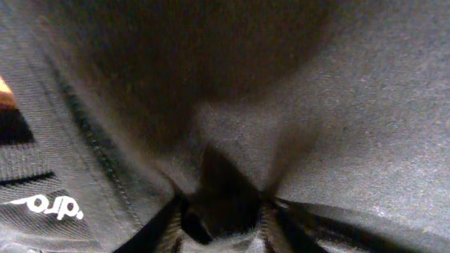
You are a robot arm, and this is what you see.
Is the black T-shirt at column 366, row 86 positioned less than 1 inch from the arm's fingertips? (Y/N) N
